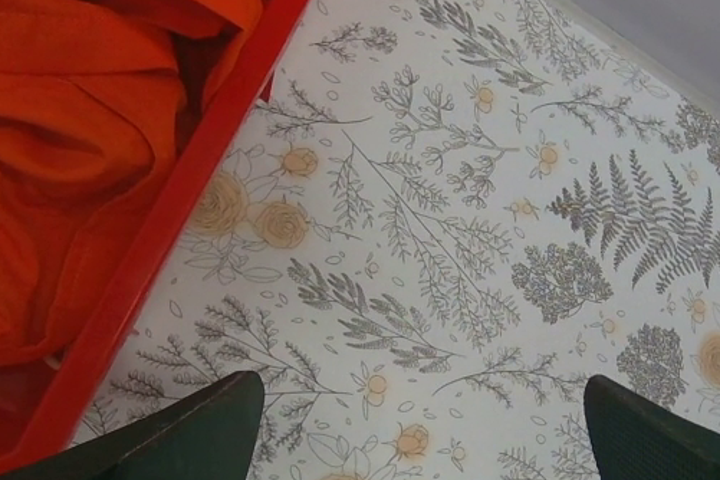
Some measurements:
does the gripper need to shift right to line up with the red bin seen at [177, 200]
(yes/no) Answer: no
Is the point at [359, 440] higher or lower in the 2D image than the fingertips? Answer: lower
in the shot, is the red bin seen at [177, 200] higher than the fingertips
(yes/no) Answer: yes
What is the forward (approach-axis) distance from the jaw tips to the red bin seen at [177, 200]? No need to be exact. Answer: 10cm
